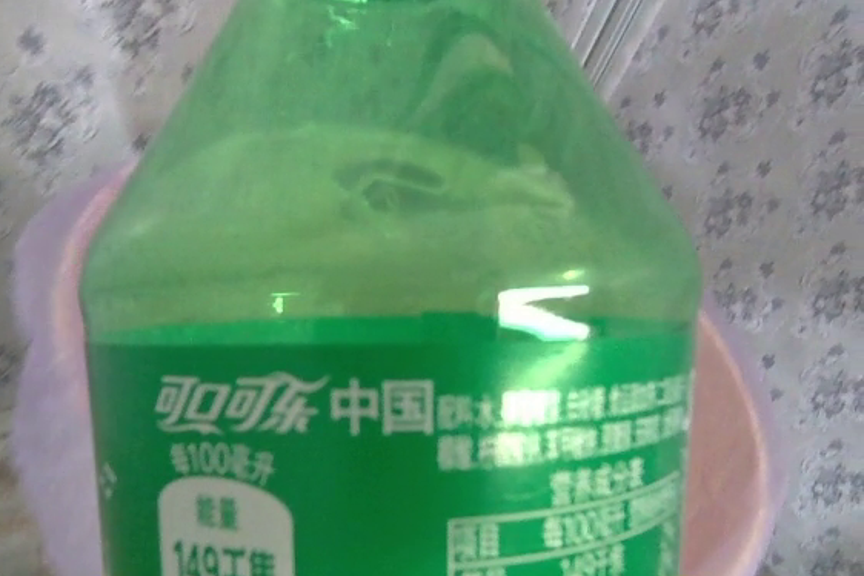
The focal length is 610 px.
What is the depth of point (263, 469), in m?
0.05
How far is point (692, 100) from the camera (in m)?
0.54
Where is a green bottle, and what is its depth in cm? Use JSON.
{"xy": [391, 286], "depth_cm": 5.0}
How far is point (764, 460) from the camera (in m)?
0.21
